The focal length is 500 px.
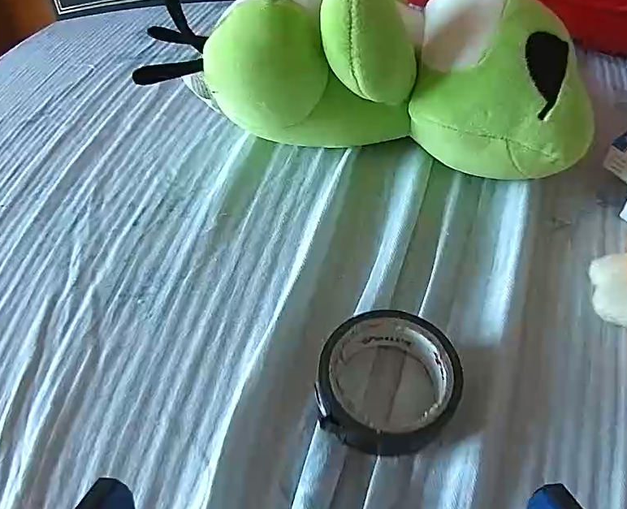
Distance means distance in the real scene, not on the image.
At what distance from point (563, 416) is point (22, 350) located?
0.232m

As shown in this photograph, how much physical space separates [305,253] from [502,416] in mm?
107

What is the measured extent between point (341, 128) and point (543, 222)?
4.25 inches

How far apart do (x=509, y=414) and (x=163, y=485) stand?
0.128 m

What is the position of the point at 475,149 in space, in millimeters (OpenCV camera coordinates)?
(72, -49, 214)

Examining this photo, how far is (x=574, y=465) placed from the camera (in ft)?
0.490

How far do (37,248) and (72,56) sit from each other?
0.830ft

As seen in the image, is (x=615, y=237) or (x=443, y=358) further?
(x=615, y=237)

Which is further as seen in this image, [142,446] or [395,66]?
[395,66]

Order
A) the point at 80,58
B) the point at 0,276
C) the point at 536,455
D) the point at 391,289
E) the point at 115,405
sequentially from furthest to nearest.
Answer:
the point at 80,58 → the point at 0,276 → the point at 391,289 → the point at 115,405 → the point at 536,455

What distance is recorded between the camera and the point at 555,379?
17.2 centimetres

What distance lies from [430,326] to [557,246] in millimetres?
85

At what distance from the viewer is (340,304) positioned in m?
0.200

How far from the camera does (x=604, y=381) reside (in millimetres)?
169

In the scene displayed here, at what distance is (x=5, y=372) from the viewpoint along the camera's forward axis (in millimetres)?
192

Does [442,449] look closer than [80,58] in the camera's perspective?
Yes

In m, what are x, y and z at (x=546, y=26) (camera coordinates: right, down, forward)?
(0.103, -0.109, 0.193)

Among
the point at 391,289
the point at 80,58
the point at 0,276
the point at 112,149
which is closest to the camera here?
the point at 391,289

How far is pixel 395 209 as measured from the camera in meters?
0.233

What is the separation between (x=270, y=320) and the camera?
197mm

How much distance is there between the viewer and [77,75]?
1.204 ft

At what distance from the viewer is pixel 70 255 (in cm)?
23.3

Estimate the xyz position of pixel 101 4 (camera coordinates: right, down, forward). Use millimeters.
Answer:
(-212, -263, 430)
